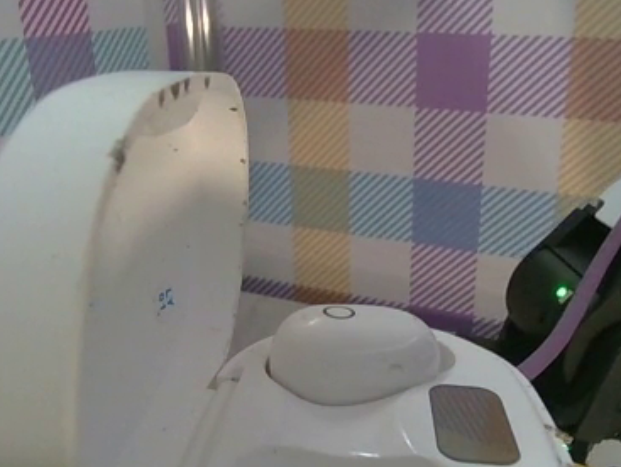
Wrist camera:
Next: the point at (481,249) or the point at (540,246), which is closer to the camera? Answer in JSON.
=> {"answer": "point at (540,246)"}
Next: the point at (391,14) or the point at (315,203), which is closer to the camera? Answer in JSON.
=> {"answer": "point at (391,14)"}
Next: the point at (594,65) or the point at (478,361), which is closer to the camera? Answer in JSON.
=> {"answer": "point at (478,361)"}
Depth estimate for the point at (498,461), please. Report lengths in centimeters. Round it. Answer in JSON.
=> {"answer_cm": 7}
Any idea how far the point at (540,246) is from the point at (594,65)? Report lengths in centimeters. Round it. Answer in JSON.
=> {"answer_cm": 47}
